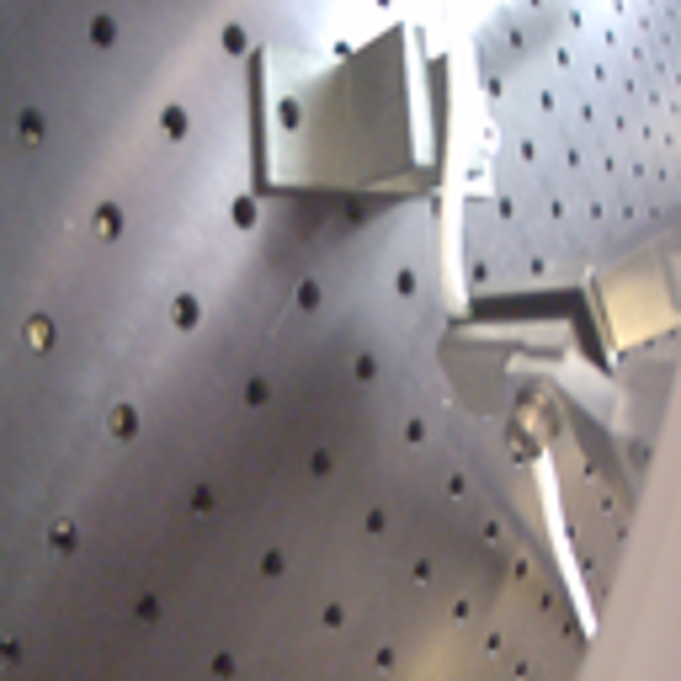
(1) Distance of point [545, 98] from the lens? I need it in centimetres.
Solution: The depth is 21.8 centimetres.
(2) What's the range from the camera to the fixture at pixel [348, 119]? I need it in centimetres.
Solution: It's 15.0 centimetres away.
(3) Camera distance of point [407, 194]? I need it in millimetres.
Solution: It's about 167 millimetres away.
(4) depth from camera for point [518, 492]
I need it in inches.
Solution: It's about 7.9 inches away.
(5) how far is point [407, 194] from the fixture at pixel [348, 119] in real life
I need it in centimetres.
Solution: Roughly 2.8 centimetres.
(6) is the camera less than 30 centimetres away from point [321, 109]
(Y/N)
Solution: Y
